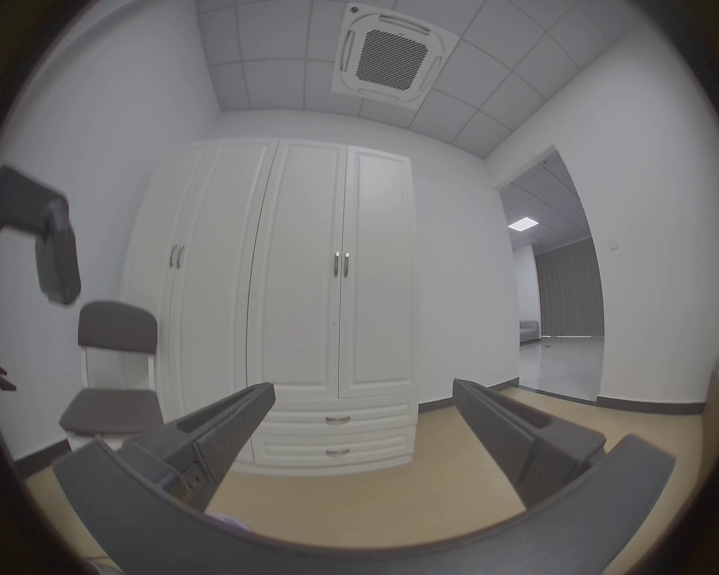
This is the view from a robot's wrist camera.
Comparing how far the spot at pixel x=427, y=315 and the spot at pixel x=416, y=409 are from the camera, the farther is the spot at pixel x=427, y=315.
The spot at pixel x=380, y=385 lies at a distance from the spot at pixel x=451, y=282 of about 4 ft.
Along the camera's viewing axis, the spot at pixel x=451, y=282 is 5 ft out.
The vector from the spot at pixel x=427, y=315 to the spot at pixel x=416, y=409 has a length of 3 ft.
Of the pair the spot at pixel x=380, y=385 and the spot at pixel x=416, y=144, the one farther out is the spot at pixel x=416, y=144.
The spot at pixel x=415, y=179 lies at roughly 6 ft from the camera.
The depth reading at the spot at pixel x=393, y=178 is 3 ft.
